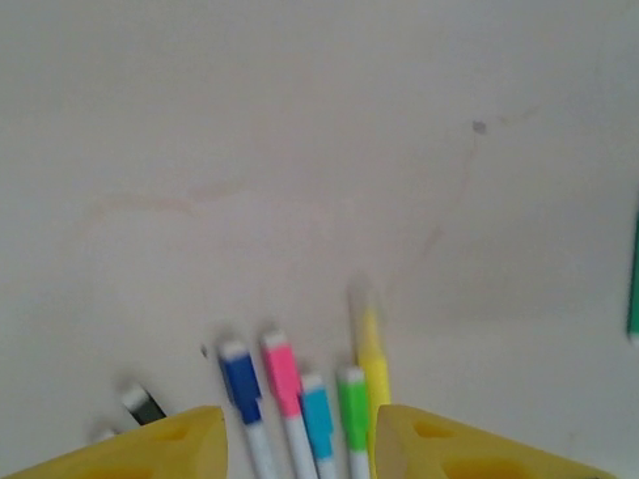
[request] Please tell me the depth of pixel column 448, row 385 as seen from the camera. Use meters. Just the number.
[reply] 0.299
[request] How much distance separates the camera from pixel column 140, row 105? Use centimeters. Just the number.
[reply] 23.6
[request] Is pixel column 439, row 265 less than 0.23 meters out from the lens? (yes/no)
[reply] No.
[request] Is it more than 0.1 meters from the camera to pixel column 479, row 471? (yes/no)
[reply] No.
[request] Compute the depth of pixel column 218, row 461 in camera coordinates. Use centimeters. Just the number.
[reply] 8.6
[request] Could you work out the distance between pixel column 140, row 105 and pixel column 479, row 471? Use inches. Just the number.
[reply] 8.6
